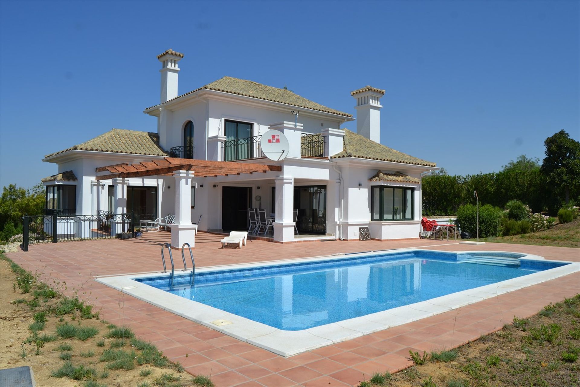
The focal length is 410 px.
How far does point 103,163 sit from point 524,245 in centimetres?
2022

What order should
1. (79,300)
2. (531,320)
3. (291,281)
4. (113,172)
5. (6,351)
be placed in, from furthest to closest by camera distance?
(113,172)
(291,281)
(79,300)
(531,320)
(6,351)

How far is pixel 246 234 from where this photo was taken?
1598 centimetres

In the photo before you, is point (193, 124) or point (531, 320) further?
point (193, 124)

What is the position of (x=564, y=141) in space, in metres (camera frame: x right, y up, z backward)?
(20.93, 3.93, -31.47)

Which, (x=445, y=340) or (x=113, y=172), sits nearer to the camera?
(x=445, y=340)

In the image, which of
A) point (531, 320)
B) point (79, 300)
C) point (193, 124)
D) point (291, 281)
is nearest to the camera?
point (531, 320)

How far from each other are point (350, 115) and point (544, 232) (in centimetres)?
1243

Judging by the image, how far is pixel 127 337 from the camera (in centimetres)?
521

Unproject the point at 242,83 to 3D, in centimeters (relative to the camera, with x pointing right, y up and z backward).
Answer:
(-264, 612, -2306)

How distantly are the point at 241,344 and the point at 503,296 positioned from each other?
5.44 meters

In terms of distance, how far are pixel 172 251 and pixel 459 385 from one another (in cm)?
1184

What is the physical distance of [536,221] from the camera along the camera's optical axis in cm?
2309

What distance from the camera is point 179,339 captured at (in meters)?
5.16

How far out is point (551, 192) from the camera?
29.5m

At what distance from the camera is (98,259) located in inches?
479

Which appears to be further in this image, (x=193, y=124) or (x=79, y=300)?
(x=193, y=124)

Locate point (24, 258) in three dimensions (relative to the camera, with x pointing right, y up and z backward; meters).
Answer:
(-7.98, -1.96, -12.42)

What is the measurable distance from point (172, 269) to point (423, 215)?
2479 cm

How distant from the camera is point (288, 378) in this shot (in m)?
3.96

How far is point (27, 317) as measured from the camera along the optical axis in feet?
21.2

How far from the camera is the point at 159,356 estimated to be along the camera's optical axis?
4531 millimetres

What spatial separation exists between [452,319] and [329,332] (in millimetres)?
2066
